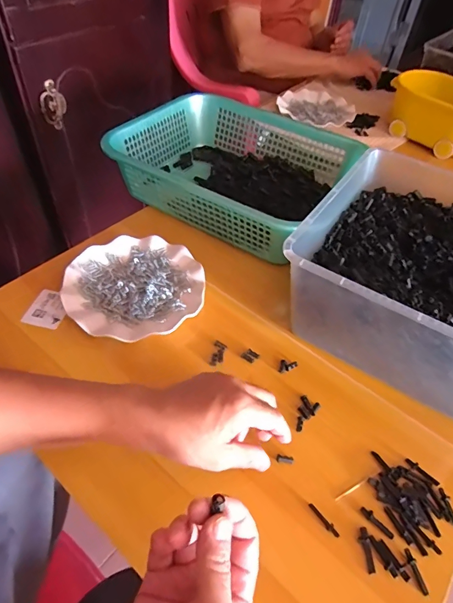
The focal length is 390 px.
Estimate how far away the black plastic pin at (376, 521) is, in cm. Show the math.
Edge pixels: (362, 507), (391, 539)
Actual size ~ 4.1 cm
Size in the image = sqrt((391 - 362)**2 + (539 - 507)**2) = 43 px
Distance = focal length * actual size / size in the image = 390 * 4.1 / 43 = 37.2 cm
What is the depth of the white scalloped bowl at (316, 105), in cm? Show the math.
Edge pixels: (278, 95), (353, 119)
Actual size ~ 19.0 cm
Size in the image = sqrt((353 - 278)**2 + (119 - 95)**2) = 79 px
Distance = focal length * actual size / size in the image = 390 * 19.0 / 79 = 93.8 cm
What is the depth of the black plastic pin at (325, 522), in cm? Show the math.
Edge pixels: (311, 503), (338, 537)
Actual size ~ 4.1 cm
Size in the image = sqrt((338 - 311)**2 + (537 - 503)**2) = 43 px
Distance = focal length * actual size / size in the image = 390 * 4.1 / 43 = 37.2 cm
